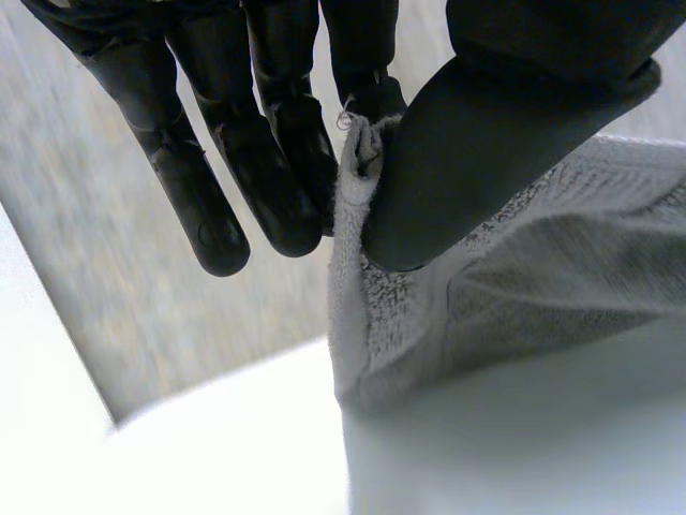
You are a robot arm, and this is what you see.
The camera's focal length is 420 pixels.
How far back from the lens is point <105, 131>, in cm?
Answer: About 59.0 cm from the camera.
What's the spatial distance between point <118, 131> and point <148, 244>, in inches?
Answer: They're about 6.5 in apart.
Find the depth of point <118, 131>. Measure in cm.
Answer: 59.3 cm from the camera.
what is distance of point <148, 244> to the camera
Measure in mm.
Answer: About 622 mm.
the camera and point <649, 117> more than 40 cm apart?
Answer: yes
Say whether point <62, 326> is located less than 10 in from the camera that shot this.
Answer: no
